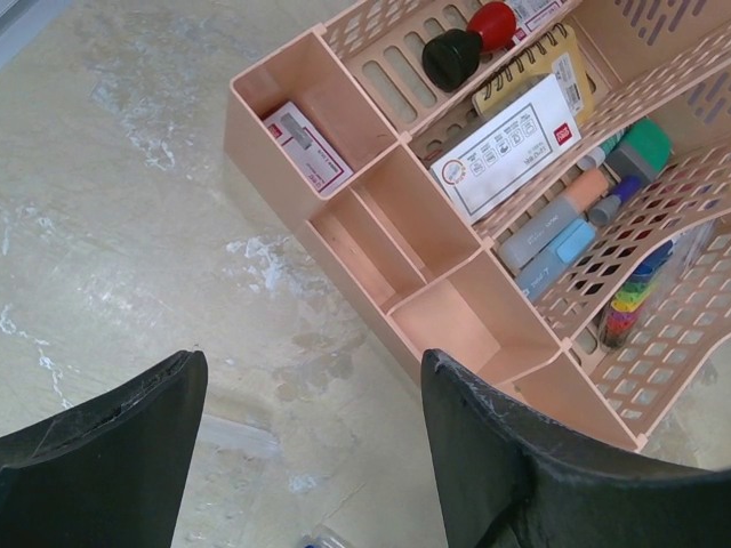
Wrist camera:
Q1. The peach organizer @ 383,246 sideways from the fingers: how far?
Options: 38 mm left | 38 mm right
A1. 38 mm right

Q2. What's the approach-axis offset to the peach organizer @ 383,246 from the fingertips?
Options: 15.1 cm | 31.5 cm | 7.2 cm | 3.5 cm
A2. 15.1 cm

